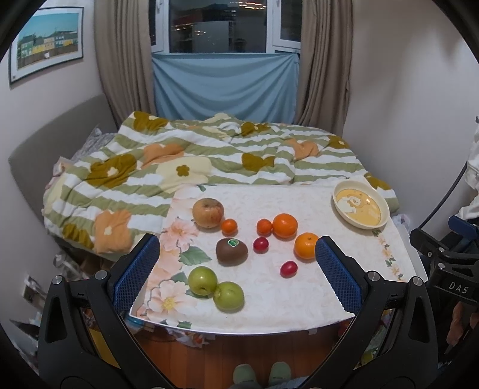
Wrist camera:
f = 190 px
The kiwi at (232, 251) has a width of 62 millimeters.
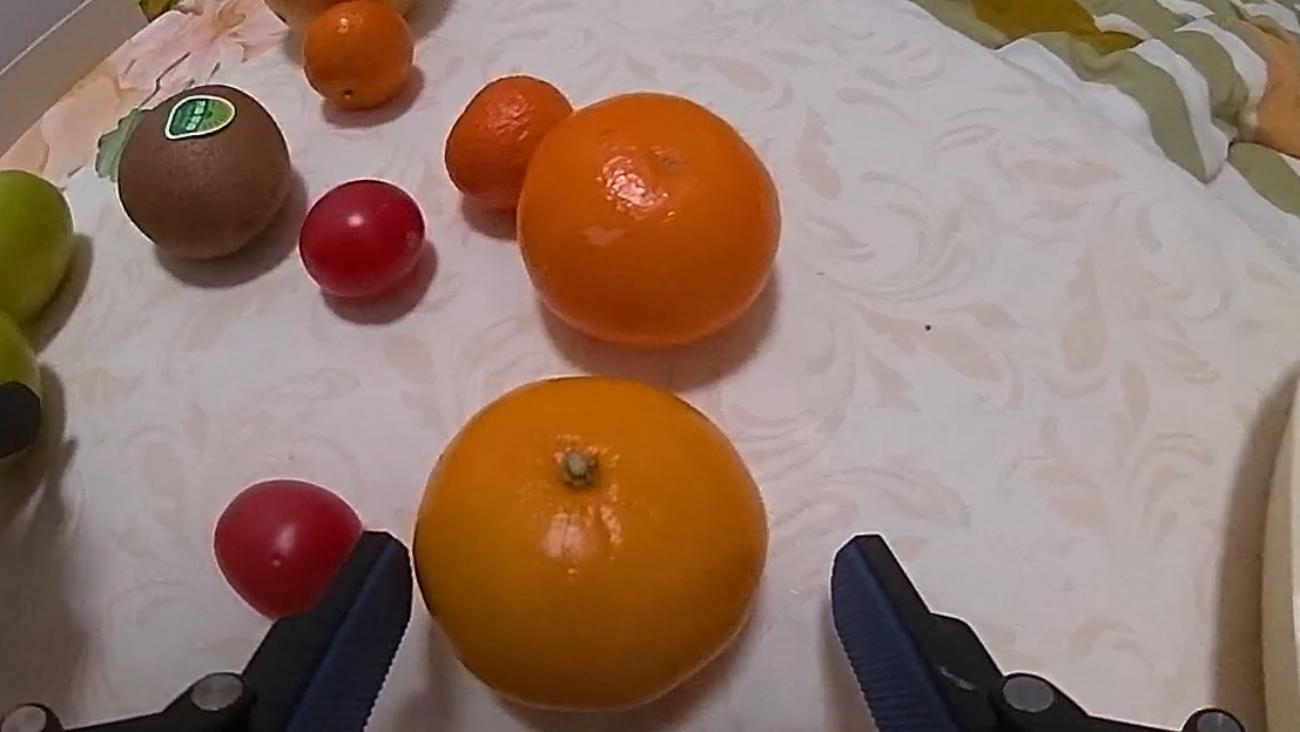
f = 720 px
The orange at (592, 528) has a width of 53 millimeters.
